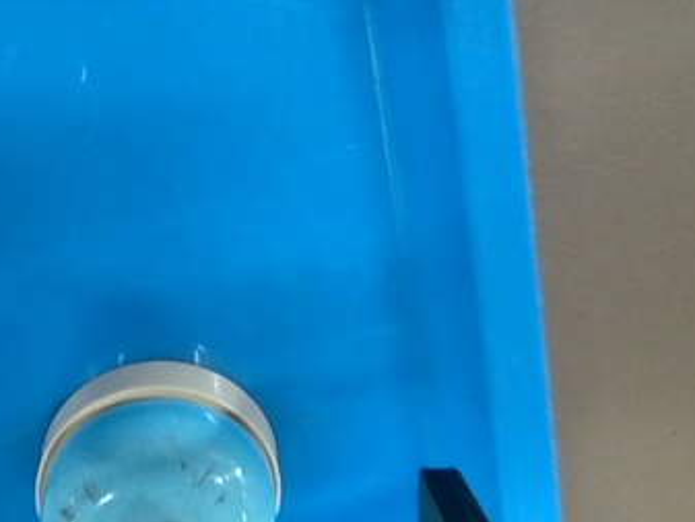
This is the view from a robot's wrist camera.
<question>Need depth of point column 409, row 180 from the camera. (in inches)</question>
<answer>About 7.9 inches</answer>
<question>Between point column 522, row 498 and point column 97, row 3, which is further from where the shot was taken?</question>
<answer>Point column 522, row 498</answer>
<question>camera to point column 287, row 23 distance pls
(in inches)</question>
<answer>About 7.3 inches</answer>
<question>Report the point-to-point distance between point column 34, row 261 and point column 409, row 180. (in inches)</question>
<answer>About 3.8 inches</answer>
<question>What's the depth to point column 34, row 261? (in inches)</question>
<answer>About 7.6 inches</answer>
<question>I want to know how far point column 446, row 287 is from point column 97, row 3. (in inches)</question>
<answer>About 4.3 inches</answer>
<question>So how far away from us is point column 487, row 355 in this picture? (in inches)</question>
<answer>About 7.6 inches</answer>
